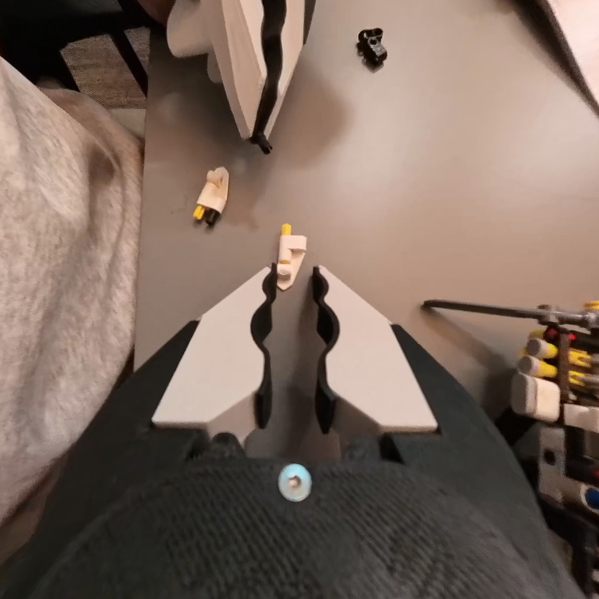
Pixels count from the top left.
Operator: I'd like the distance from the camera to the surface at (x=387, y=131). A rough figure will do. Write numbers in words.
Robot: Seven inches.
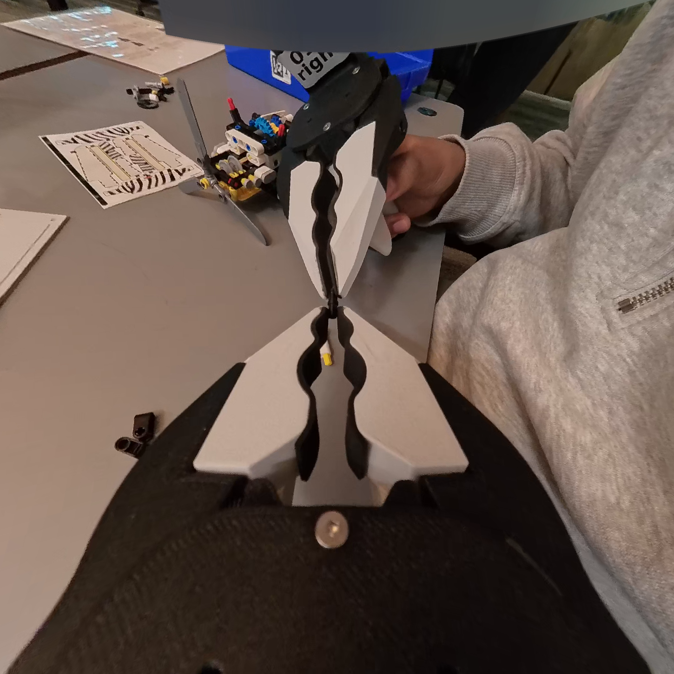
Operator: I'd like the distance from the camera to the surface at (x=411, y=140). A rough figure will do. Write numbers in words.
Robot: Eight inches.
